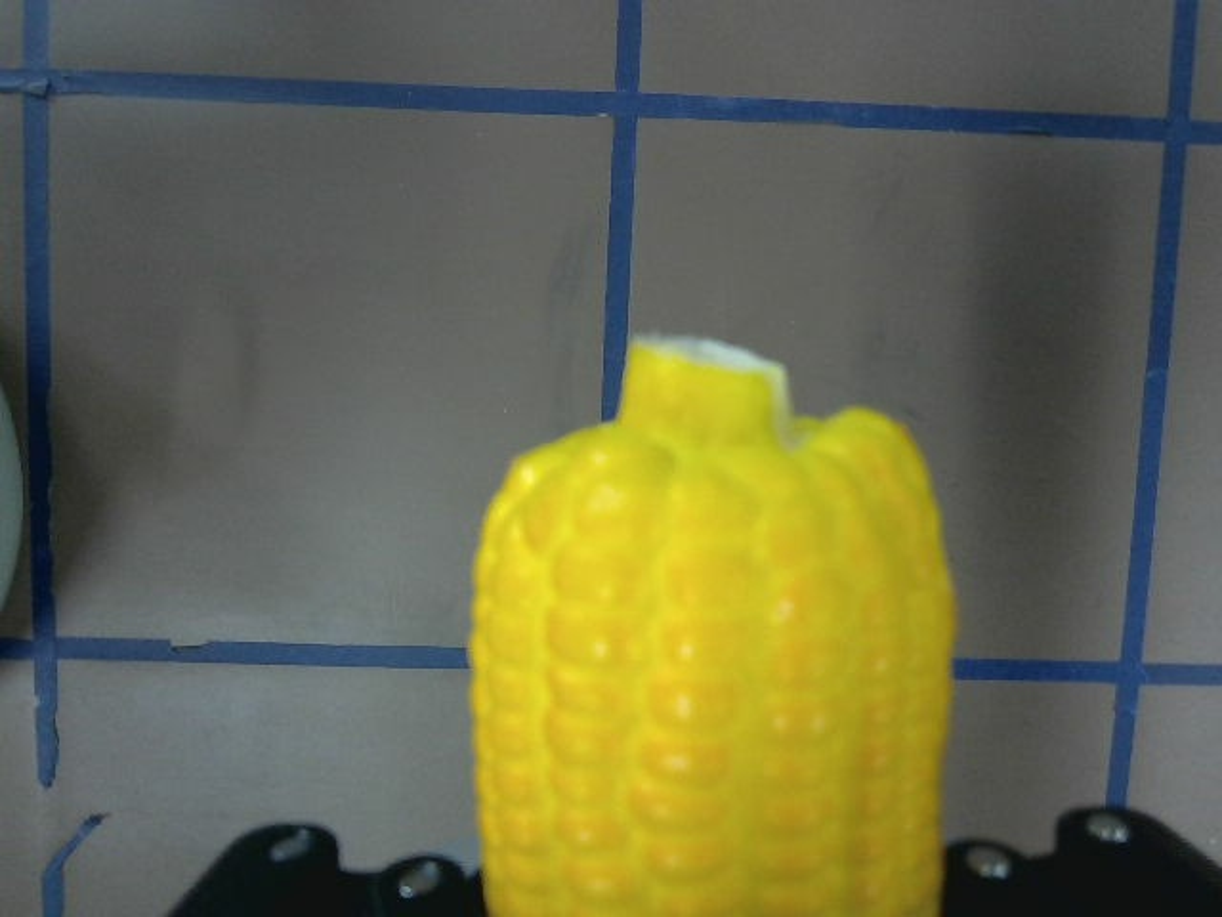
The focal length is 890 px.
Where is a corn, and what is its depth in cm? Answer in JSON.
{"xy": [711, 640], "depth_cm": 10.1}
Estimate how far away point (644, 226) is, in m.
0.369
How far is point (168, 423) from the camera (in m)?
0.373
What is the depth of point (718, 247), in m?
0.371
